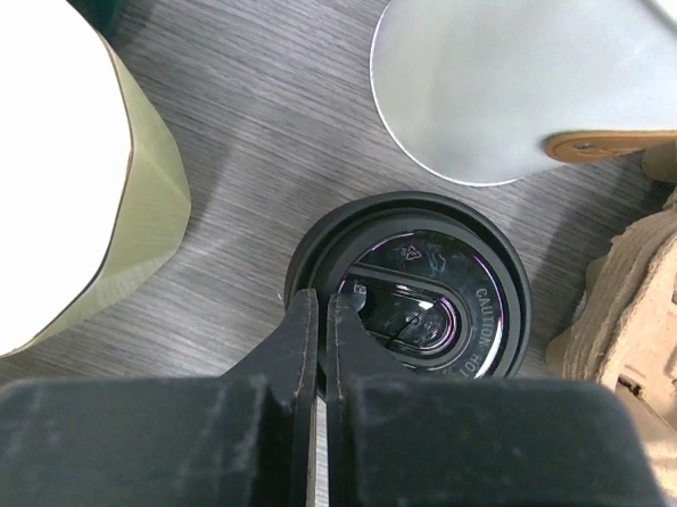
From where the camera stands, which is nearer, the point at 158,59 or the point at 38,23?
the point at 38,23

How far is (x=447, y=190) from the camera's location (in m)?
0.209

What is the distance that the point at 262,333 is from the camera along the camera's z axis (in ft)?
0.646

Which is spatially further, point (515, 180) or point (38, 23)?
point (515, 180)

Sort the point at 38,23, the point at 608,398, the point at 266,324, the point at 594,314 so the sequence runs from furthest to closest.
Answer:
the point at 266,324
the point at 594,314
the point at 38,23
the point at 608,398

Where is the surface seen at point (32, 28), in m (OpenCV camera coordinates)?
(-0.055, -0.040, 0.077)

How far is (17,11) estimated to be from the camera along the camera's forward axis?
0.077m

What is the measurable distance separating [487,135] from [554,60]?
0.046m

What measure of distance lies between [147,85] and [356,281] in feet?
0.409

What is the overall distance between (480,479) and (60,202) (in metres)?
0.081

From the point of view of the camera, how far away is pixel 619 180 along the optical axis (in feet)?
0.733

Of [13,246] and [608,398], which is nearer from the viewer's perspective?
[608,398]

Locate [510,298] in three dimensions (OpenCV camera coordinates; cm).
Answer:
(5.9, 1.5, 15.3)

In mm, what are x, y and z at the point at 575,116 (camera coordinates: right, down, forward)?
(61, -35, 115)

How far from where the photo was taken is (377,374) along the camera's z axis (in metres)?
0.082

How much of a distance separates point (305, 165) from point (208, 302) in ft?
0.243

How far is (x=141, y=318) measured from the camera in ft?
0.620

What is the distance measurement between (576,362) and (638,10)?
0.127 meters

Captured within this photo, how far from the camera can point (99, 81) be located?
0.080m

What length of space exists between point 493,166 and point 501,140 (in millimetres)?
31

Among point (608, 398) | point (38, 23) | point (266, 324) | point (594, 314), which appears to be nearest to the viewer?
point (608, 398)

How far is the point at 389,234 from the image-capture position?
0.149 m

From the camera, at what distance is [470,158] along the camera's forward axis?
175 mm
